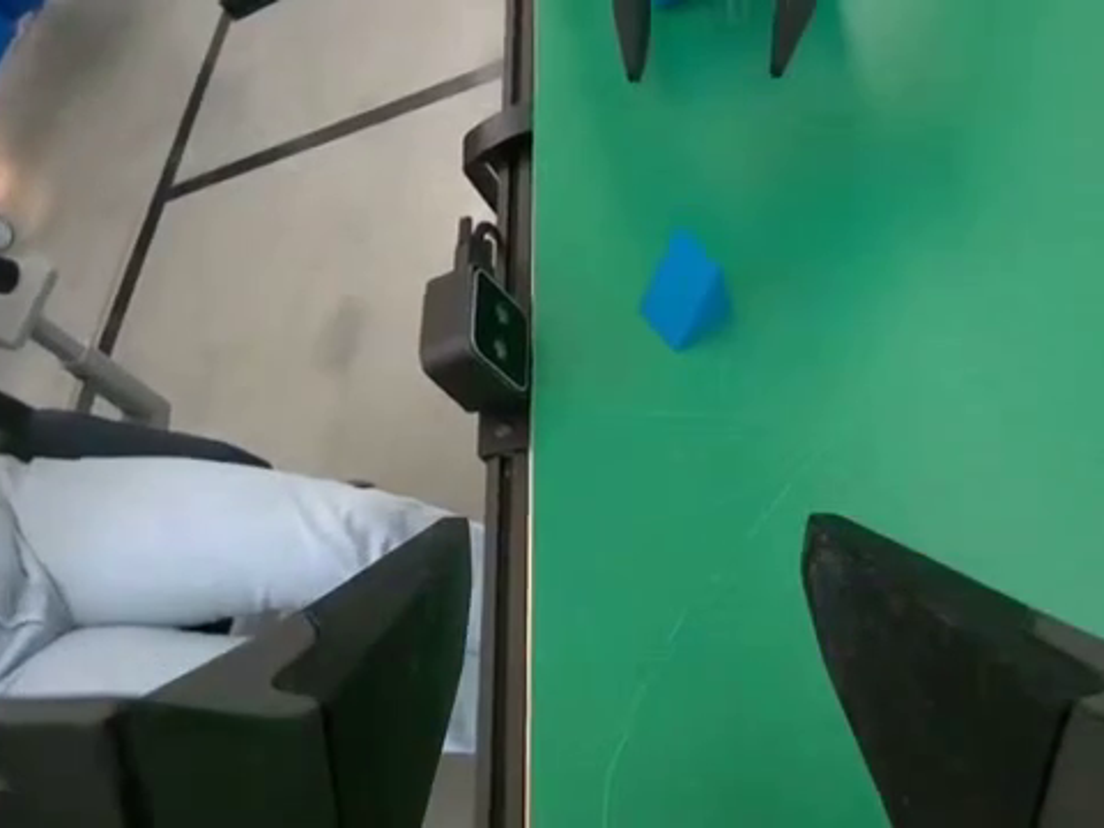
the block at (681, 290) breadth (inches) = 1.5
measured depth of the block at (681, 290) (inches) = 12.0
